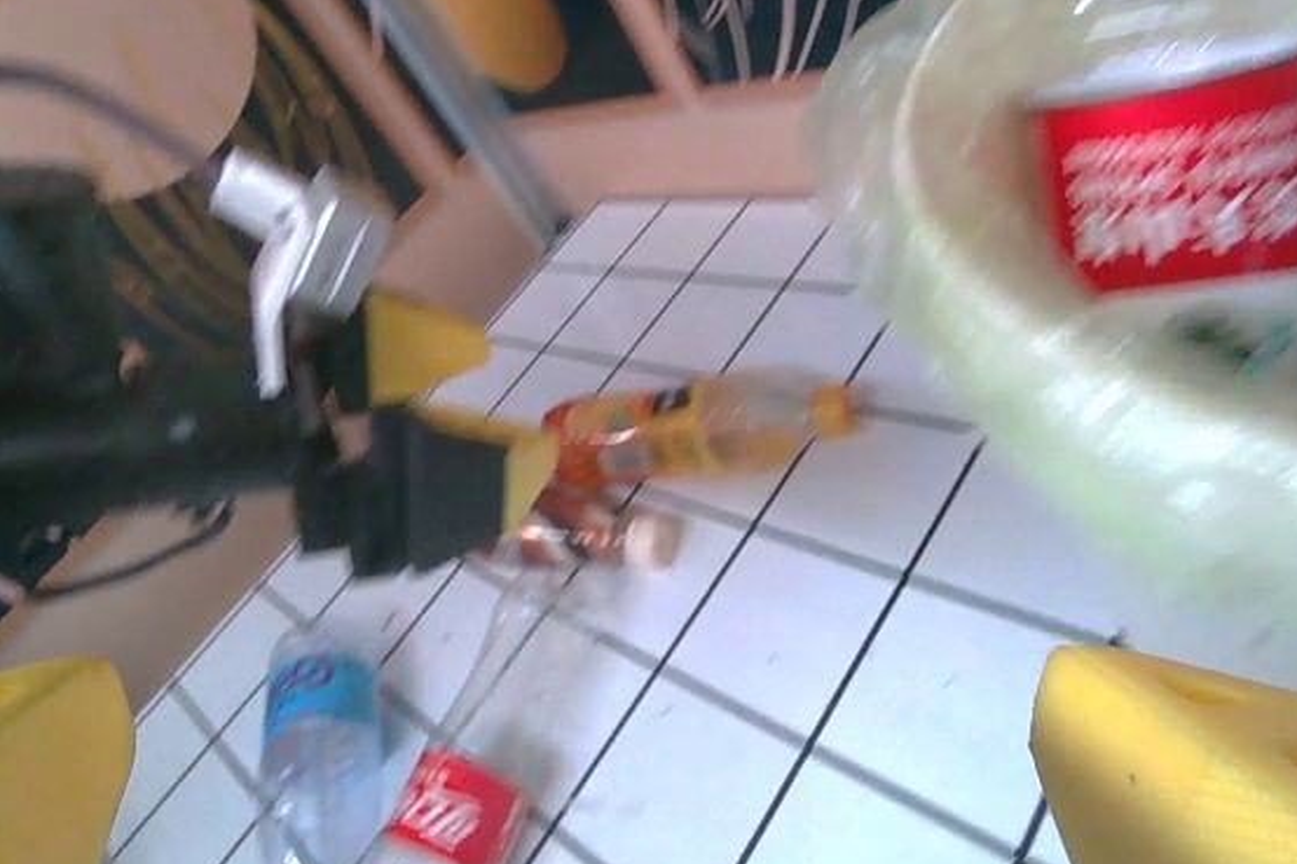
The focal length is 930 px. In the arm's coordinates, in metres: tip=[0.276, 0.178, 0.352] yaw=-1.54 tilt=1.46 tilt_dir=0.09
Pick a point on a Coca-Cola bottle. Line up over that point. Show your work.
Coca-Cola bottle: pixel (443, 820)
Going straight down, the gripper lands: below the picture
Offset right in the picture: about -0.221 m
Offset up in the picture: about 0.187 m
Picture right, in the arm's axes = (cos(yaw), sin(yaw)) = (cos(-1.54), sin(-1.54)) = (0.031, -1.000)
Picture up, in the arm's axes = (-sin(yaw), cos(yaw)) = (1.000, 0.031)
Move = offset right * picture right + offset up * picture up = -0.221 * (0.031, -1.000) + 0.187 * (1.000, 0.031) = (0.180, 0.227) m
Goal = tip + move = (0.276, 0.178) + (0.180, 0.227) = (0.456, 0.405) m
Distance to move = sqrt(0.180^2 + 0.227^2) = 0.290 m
Lined up to begin with (within 0.02 m)? 0.290 >= 0.02, so no
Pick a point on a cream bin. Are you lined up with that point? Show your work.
Cream bin: pixel (982, 328)
Going straight down, the gripper lands: below the picture
Offset right in the picture: about 0.060 m
Offset up in the picture: about 0.078 m
Picture right, in the arm's axes = (cos(yaw), sin(yaw)) = (cos(-1.54), sin(-1.54)) = (0.031, -1.000)
Picture up, in the arm's axes = (-sin(yaw), cos(yaw)) = (1.000, 0.031)
Move = offset right * picture right + offset up * picture up = 0.060 * (0.031, -1.000) + 0.078 * (1.000, 0.031) = (0.080, -0.058) m
Goal = tip + move = (0.276, 0.178) + (0.080, -0.058) = (0.356, 0.120) m
Distance to move = sqrt(0.080^2 + (-0.058)^2) = 0.099 m
Lined up (within 0.02 m)? 0.099 >= 0.02, so no
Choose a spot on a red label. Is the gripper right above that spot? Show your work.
Red label: pixel (1181, 188)
Going straight down, the gripper lands: below the picture
Offset right in the picture: about 0.125 m
Offset up in the picture: about 0.145 m
Picture right, in the arm's axes = (cos(yaw), sin(yaw)) = (cos(-1.54), sin(-1.54)) = (0.031, -1.000)
Picture up, in the arm's axes = (-sin(yaw), cos(yaw)) = (1.000, 0.031)
Move = offset right * picture right + offset up * picture up = 0.125 * (0.031, -1.000) + 0.145 * (1.000, 0.031) = (0.149, -0.121) m
Goal = tip + move = (0.276, 0.178) + (0.149, -0.121) = (0.425, 0.057) m
Distance to move = sqrt(0.149^2 + (-0.121)^2) = 0.192 m
Lined up (within 0.02 m)? 0.192 >= 0.02, so no
